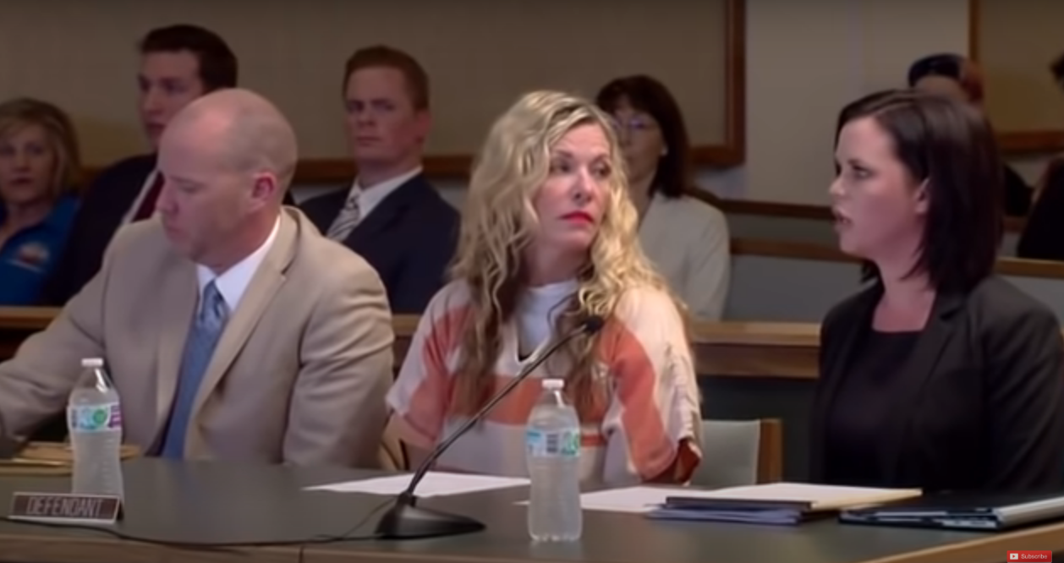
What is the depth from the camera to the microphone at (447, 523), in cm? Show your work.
Opposite edges: (589, 318), (433, 537)
Actual size across the view ≈ 33.3 cm
Apparent size = √((589 - 433)² + (537 - 318)²) = 269 px
Focal length ≈ 4530 px
Distance = focal length × actual size / apparent size = 4530 × 33.3 / 269 = 560.8 cm
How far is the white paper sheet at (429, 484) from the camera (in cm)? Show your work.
Opposite edges: (321, 484), (528, 484)
Actual size across the view ≈ 30.1 cm
Apparent size = 528 - 321 = 207 px
Distance = focal length × actual size / apparent size = 4530 × 30.1 / 207 = 658.7 cm
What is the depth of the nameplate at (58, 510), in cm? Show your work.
Opposite edges: (11, 505), (119, 509)
Actual size across the view ≈ 14.3 cm
Apparent size = √((119 - 11)² + (509 - 505)²) = 108 px
Distance = focal length × actual size / apparent size = 4530 × 14.3 / 108 = 599.8 cm
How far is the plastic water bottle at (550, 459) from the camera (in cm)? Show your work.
Opposite edges: (551, 378), (555, 541)
Actual size across the view ≈ 20.3 cm
Apparent size = √((555 - 551)² + (541 - 378)²) = 163 px
Distance = focal length × actual size / apparent size = 4530 × 20.3 / 163 = 564.2 cm
